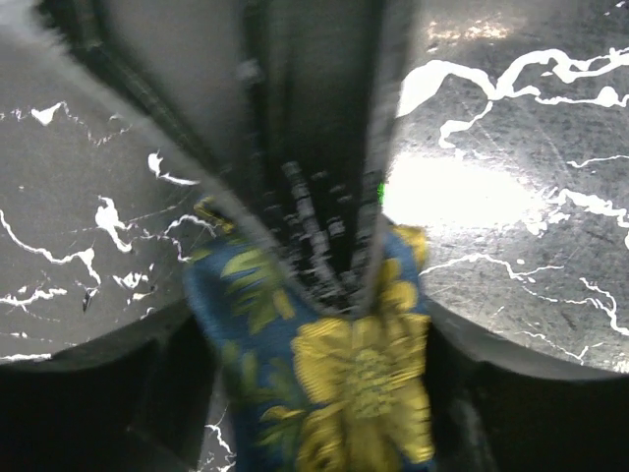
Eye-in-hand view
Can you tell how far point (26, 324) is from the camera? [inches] 6.3 in
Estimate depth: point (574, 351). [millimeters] 154 mm
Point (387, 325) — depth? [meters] 0.087 m
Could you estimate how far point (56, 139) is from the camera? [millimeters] 150 mm
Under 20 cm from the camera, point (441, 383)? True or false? true
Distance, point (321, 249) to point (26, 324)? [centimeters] 14.8 cm
